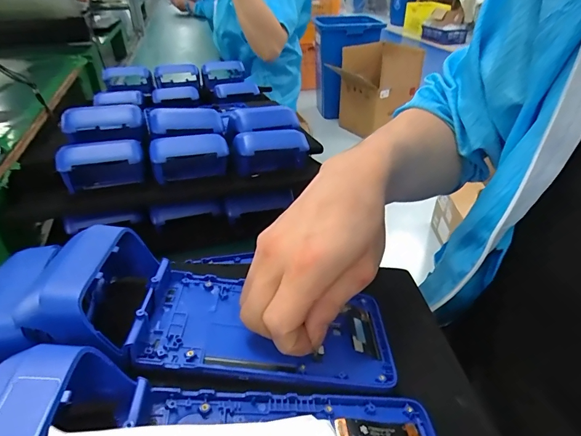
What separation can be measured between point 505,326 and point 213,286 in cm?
21.2

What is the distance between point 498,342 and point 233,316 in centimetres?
19.9

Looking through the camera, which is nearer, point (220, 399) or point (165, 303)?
point (220, 399)

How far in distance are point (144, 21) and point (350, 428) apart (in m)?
2.32

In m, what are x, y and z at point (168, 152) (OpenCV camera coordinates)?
(-0.125, -0.067, 0.385)

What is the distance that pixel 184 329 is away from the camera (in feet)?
0.80

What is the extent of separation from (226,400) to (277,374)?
0.03 m

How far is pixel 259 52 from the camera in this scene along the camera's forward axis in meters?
0.97

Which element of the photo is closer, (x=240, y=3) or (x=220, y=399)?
(x=220, y=399)

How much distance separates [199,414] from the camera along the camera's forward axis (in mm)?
198

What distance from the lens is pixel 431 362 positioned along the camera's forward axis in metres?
0.27

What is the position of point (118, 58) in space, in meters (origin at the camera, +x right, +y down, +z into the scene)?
(-0.617, -0.571, 1.346)

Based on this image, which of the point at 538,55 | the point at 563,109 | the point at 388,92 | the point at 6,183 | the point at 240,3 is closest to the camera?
the point at 563,109

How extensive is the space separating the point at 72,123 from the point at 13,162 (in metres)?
0.09

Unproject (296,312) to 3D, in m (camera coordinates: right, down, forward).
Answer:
(0.004, 0.054, 0.214)

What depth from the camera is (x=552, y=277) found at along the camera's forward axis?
0.22 meters

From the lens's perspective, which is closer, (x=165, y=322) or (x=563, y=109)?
(x=563, y=109)

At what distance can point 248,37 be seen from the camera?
945mm

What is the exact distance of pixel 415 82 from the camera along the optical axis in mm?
2562

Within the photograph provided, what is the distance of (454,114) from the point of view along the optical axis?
351 millimetres

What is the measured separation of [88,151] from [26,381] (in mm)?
271

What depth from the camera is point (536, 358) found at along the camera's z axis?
249mm

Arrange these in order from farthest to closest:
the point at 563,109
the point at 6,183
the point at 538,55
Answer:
the point at 6,183, the point at 538,55, the point at 563,109
